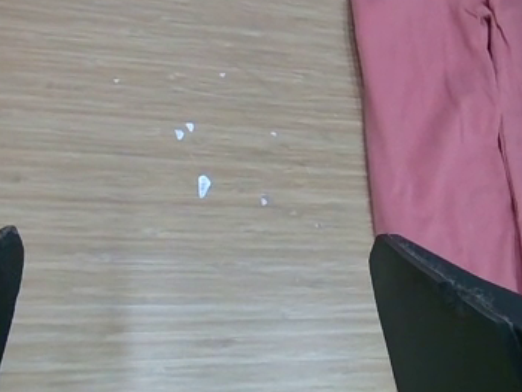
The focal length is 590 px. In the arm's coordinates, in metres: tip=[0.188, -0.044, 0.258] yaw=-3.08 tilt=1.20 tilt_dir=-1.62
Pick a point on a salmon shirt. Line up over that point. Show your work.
Salmon shirt: at (467, 51)
Where the gripper would land: (104, 312)
Offset right in the picture ≈ 0.303 m
Offset up in the picture ≈ 0.227 m
Picture right, in the arm's axes = (cos(yaw), sin(yaw)) = (cos(-3.08), sin(-3.08)) = (-0.998, -0.062)
Picture up, in the arm's axes = (-sin(yaw), cos(yaw)) = (0.062, -0.998)
Move = offset right · picture right + offset up · picture up = 0.303 · (-0.998, -0.062) + 0.227 · (0.062, -0.998) = (-0.288, -0.245) m
Target = tip + move = (0.188, -0.044) + (-0.288, -0.245) = (-0.100, -0.289) m
Distance to move = √((-0.288)² + (-0.245)²) = 0.378 m
Lined up before moving (within 0.02 m)? 0.378 ≥ 0.02, so no
